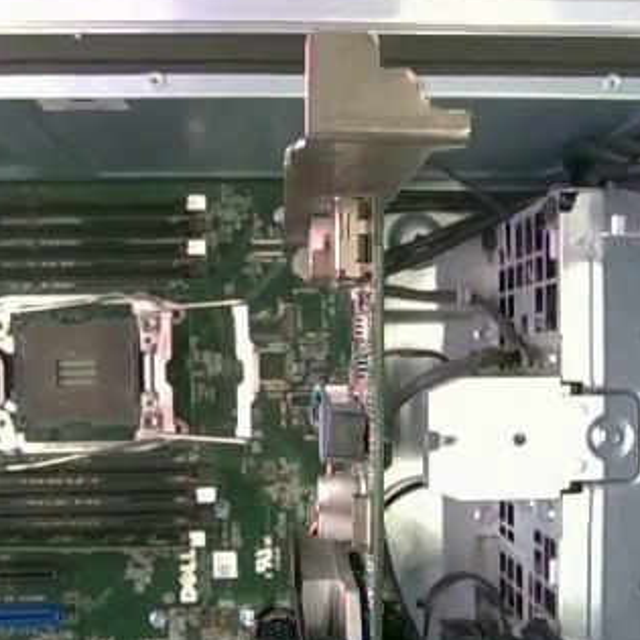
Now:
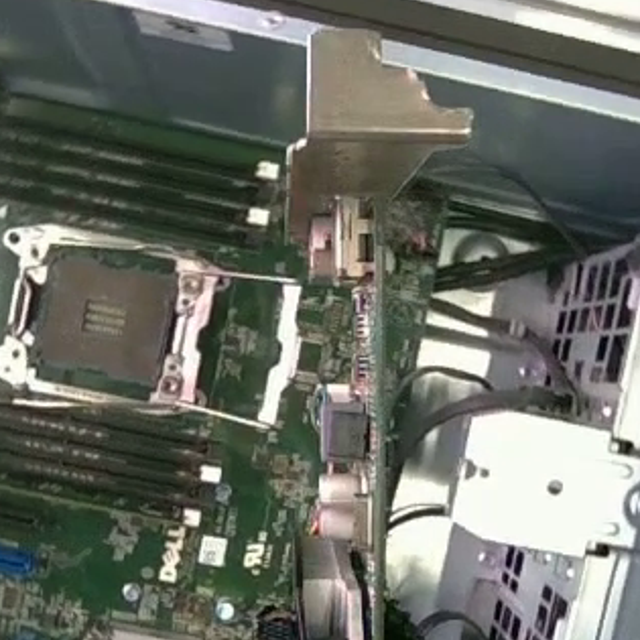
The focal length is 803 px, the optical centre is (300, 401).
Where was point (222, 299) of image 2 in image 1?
[181, 330]
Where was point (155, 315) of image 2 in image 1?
[123, 359]
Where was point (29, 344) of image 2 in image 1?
[12, 411]
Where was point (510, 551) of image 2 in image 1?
[502, 505]
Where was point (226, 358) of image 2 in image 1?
[198, 384]
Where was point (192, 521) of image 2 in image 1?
[198, 541]
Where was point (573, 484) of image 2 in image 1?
[536, 432]
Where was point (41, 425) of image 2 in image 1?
[40, 483]
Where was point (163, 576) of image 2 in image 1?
[184, 597]
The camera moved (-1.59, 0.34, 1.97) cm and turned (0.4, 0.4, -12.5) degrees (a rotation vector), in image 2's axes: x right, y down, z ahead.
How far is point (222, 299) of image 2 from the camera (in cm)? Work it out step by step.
Same point in image 1: (181, 330)
Lens distortion: small
Corrected for the turn = (181, 330) rotated by (-0.4, -0.4, 12.5) degrees = (193, 311)
Parallax in x = 193 − 222 = -29 px
Pixels from centre = 193 − 300 = -107 px
Depth = (focal length × move right − pixels from centre × move ahead) / parallax = (803 × (-1.59) − (-107) × 1.97) / (-29) = (-1276.77 − (-210.79)) / (-29) = -1065.98 / (-29) = 36.8 cm
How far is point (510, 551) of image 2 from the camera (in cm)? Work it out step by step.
Same point in image 1: (502, 505)
Lens distortion: small
Corrected for the turn = (502, 505) rotated by (-0.4, -0.4, 12.5) degrees = (468, 551)
Parallax in x = 468 − 510 = -42 px
Pixels from centre = 468 − 300 = 168 px
Depth = (focal length × move right − pixels from centre × move ahead) / parallax = (803 × (-1.59) − 168 × 1.97) / (-42) = (-1276.77 − 330.96) / (-42) = -1607.73 / (-42) = 38.3 cm
